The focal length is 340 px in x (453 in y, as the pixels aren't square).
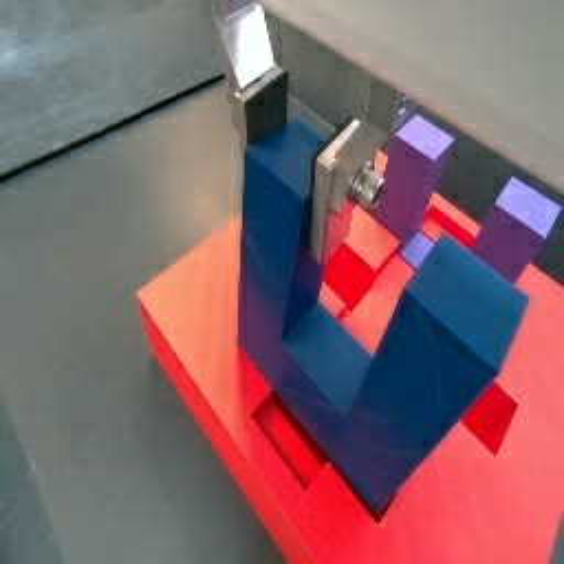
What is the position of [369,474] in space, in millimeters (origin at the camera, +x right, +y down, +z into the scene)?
(41, 64, 151)

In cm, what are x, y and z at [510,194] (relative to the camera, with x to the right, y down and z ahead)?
(14.1, -3.9, 20.6)

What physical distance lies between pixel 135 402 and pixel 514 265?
9.99 inches

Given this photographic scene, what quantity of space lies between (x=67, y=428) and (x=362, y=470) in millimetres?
190

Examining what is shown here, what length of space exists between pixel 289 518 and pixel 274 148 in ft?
0.41

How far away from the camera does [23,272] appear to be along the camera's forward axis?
0.926 feet

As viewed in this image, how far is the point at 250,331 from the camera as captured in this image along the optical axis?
18.2 cm

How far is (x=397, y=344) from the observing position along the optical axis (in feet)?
0.38

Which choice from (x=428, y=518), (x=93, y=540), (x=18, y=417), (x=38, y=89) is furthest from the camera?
(x=38, y=89)

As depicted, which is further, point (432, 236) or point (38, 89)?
point (38, 89)

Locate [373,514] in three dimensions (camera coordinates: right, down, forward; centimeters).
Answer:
(4.9, 8.9, 17.3)

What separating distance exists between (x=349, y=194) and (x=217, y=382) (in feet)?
0.38

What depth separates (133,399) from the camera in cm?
23.7

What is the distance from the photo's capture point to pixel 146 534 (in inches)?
7.81

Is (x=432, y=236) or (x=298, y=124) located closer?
(x=298, y=124)

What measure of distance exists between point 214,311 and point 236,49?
12.3 centimetres

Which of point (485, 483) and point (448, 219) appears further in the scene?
point (448, 219)

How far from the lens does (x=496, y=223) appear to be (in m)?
0.20

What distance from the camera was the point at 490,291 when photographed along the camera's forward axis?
10.7cm

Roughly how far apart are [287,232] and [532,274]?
220mm

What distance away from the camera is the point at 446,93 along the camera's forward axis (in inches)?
2.69

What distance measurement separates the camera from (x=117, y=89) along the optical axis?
1.272 feet

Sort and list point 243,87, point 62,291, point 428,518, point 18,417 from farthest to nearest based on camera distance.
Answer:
point 62,291
point 18,417
point 428,518
point 243,87
